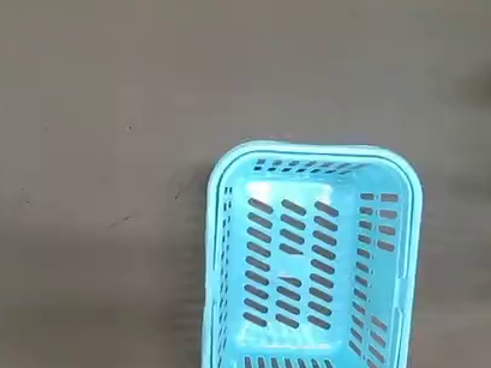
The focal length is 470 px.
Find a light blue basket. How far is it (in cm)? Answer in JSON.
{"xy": [313, 224], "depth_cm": 58.2}
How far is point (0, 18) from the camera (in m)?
0.551
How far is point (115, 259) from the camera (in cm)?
58.7
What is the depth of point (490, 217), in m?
0.588
